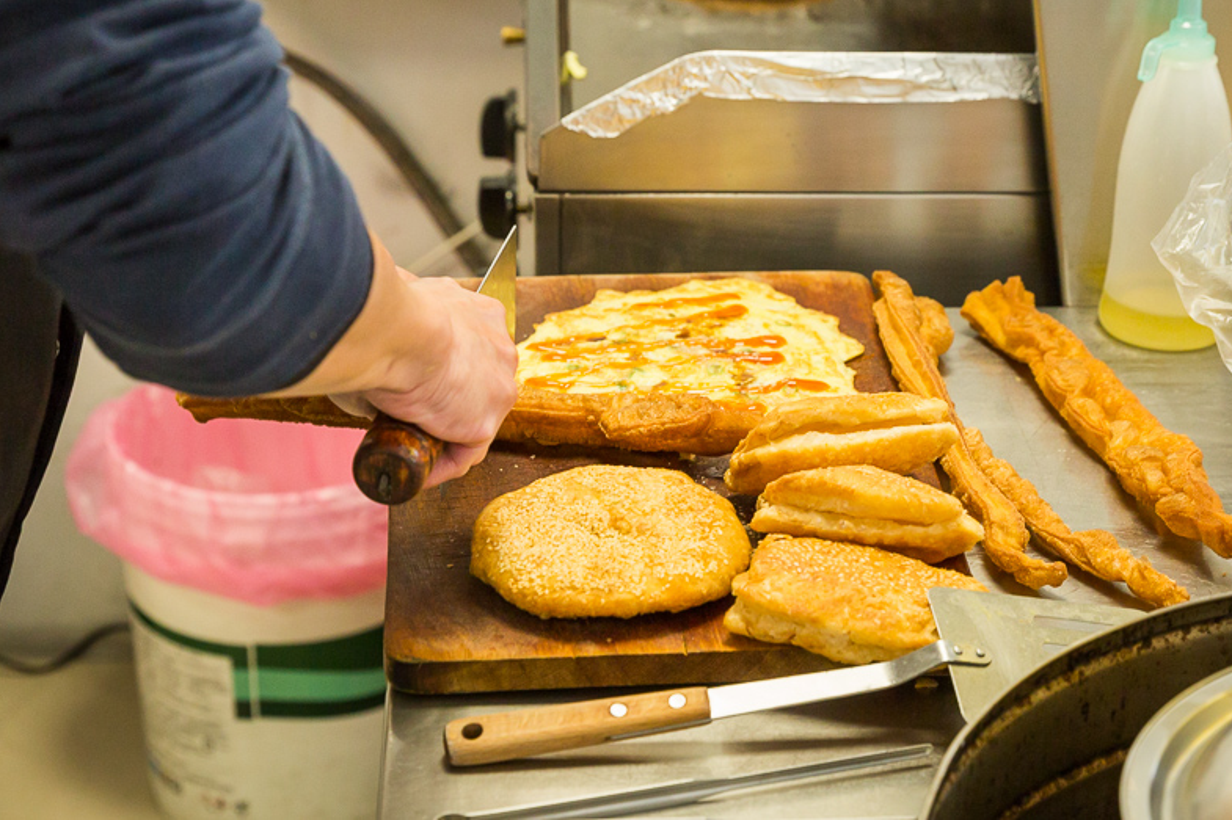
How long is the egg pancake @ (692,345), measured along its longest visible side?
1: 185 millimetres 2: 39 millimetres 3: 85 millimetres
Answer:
1
